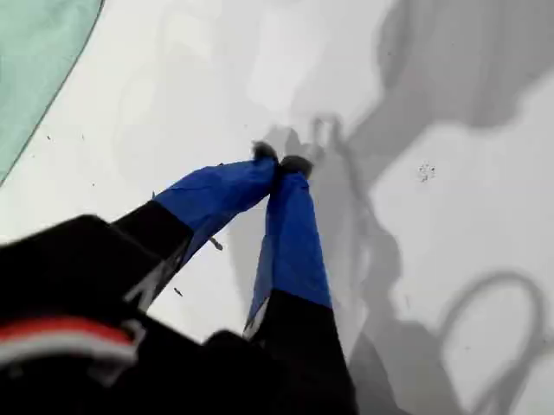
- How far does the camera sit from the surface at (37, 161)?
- 29.0 cm
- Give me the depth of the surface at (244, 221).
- 20.5 cm
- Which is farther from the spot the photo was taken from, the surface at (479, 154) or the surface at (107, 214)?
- the surface at (107, 214)
